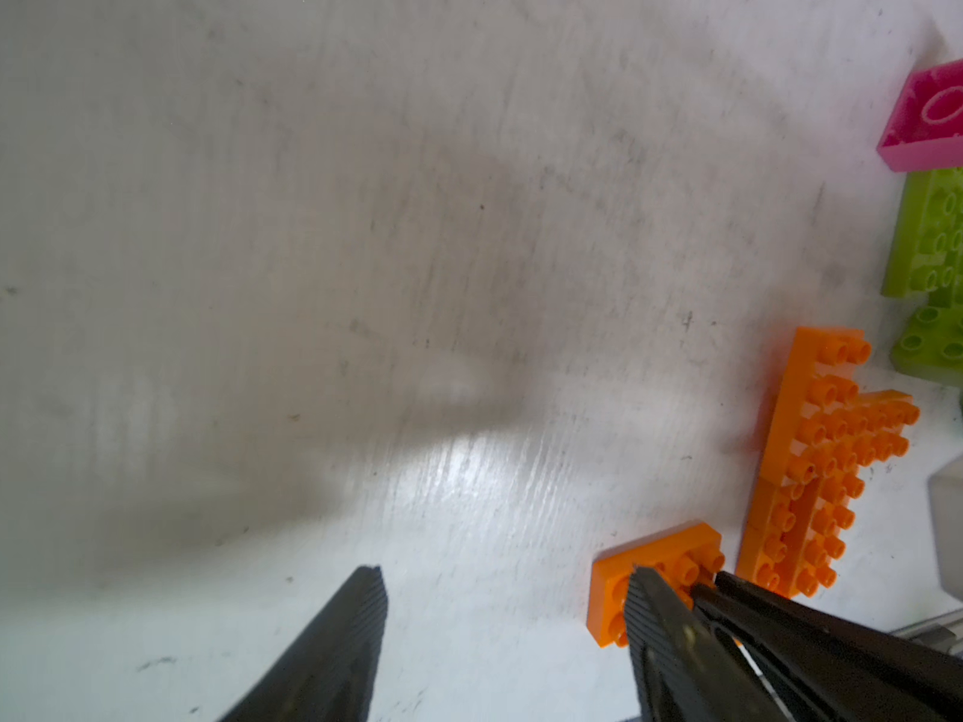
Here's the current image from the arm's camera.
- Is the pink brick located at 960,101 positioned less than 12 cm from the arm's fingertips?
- Nope
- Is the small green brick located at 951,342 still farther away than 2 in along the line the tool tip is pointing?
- Yep
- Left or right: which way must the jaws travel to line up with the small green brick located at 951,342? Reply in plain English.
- In the photo, the small green brick located at 951,342 is found to the right of the gripper.
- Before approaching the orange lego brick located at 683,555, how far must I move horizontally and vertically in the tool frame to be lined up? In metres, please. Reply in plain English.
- To line the gripper up with the orange lego brick located at 683,555 in its own frame, it should move 0.074 m right and 0.055 m down.
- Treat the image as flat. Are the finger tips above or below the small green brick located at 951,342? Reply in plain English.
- The finger tips appear below the small green brick located at 951,342 in the image.
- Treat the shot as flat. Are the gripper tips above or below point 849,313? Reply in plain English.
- In the shot, the gripper tips are below point 849,313.
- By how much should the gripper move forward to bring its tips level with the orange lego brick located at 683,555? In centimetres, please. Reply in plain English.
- The approach-axis offset between the TCP and the orange lego brick located at 683,555 is 5.3 cm.
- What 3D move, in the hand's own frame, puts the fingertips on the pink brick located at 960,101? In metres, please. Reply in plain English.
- The TCP reaches the pink brick located at 960,101 after a tool-frame translation of 0.174 m right, 0.101 m up and 0.117 m forward.
